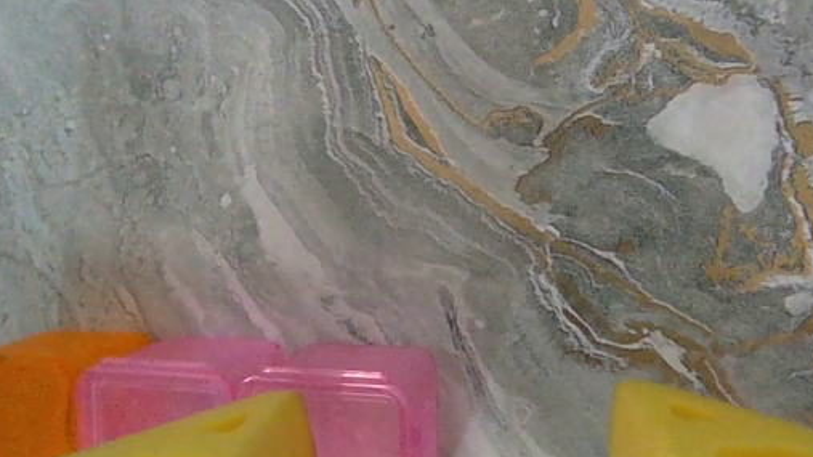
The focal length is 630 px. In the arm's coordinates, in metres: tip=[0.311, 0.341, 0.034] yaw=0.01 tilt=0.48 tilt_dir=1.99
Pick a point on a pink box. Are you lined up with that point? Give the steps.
Pink box: pixel (337, 435)
Where the gripper would land: (478, 377)
Error right in the picture: about -0.019 m
Error up in the picture: about -0.005 m
Picture right, in the arm's axes = (cos(yaw), sin(yaw)) = (cos(0.01), sin(0.01)) = (1.000, 0.010)
Picture up, in the arm's axes = (-sin(yaw), cos(yaw)) = (-0.010, 1.000)
Move = error right * picture right + error up * picture up = -0.019 * (1.000, 0.010) + (-0.005) * (-0.010, 1.000) = (-0.019, -0.005) m
Target = tip + move = (0.311, 0.341) + (-0.019, -0.005) = (0.292, 0.336) m
Length of the move = sqrt((-0.019)^2 + (-0.005)^2) = 0.01965 m
Lined up (within 0.02 m)? 0.01965 < 0.02, so yes
